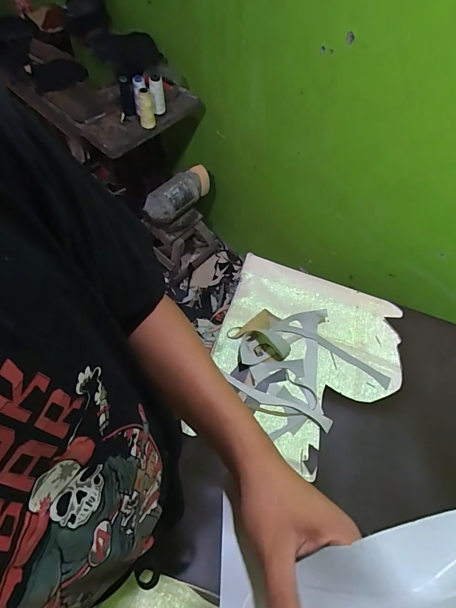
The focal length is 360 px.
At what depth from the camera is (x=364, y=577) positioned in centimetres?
24.7

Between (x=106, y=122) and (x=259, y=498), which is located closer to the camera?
(x=259, y=498)

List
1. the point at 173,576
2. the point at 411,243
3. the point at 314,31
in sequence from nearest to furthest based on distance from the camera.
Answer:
1. the point at 173,576
2. the point at 314,31
3. the point at 411,243

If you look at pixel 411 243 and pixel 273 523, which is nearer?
pixel 273 523

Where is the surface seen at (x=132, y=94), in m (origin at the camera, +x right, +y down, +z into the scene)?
(-0.297, -0.653, 1.126)

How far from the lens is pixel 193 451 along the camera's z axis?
0.69 meters

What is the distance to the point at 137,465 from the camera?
373 millimetres

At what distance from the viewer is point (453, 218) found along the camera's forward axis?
2.880ft

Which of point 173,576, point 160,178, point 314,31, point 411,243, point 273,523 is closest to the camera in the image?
point 273,523

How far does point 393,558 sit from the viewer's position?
0.805ft

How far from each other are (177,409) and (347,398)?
1.622 feet

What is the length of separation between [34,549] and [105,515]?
0.08 meters

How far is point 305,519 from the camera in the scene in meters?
0.27

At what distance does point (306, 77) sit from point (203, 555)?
1.08 m

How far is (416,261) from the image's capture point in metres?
1.03

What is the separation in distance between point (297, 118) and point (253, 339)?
674 millimetres

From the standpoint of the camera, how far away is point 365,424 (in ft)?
2.38

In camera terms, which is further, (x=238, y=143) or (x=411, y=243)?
(x=238, y=143)

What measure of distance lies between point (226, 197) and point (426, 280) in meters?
0.86

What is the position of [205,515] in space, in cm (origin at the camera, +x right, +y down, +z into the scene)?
(-4.0, 38.2, 65.2)

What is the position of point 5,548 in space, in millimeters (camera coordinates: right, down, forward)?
(-147, 161, 239)

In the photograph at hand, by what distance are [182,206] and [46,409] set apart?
1139 millimetres

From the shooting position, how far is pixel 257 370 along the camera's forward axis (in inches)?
30.81
